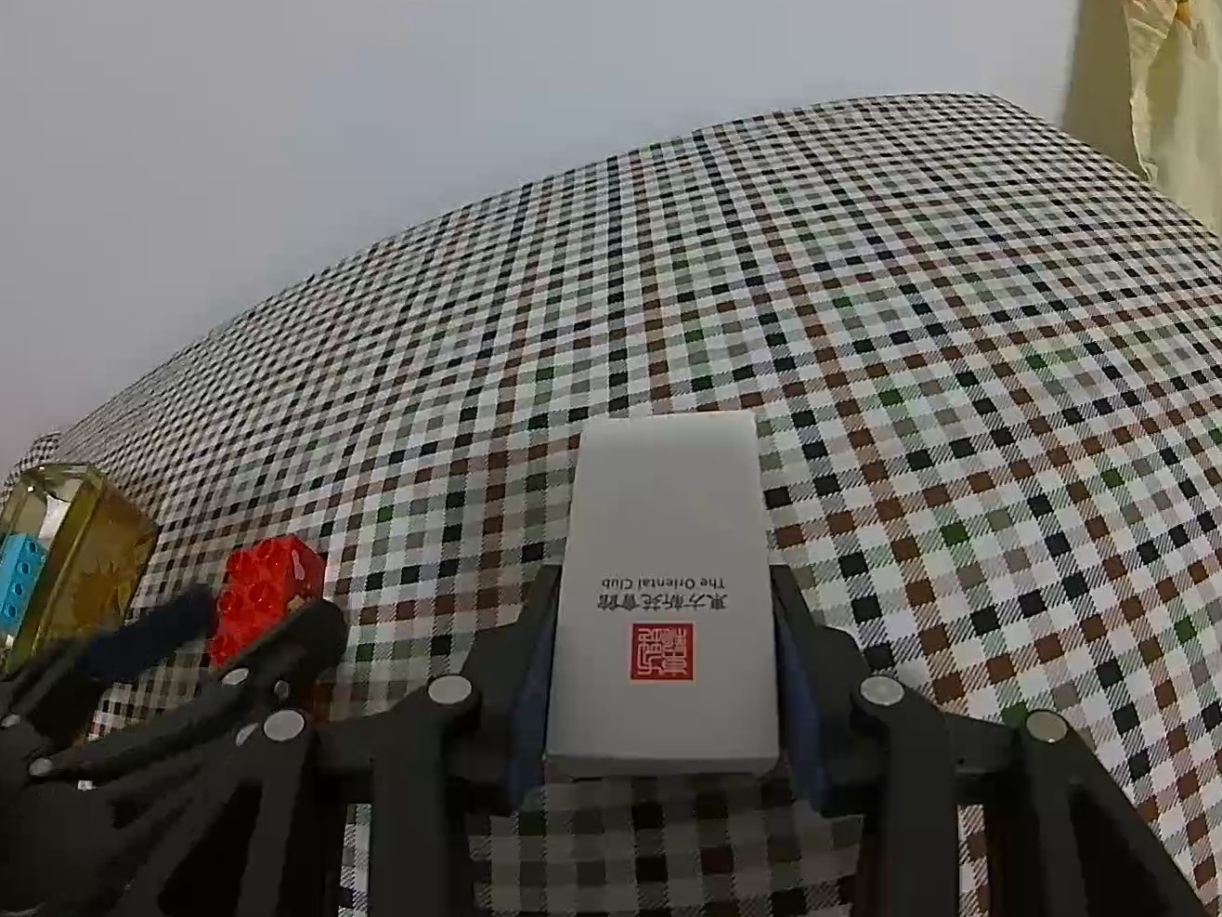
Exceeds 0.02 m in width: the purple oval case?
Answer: I can't see the purple oval case here.
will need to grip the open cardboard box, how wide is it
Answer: There isn't an open cardboard box in this view.
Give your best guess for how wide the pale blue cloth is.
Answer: I don't see any pale blue cloth in this image.
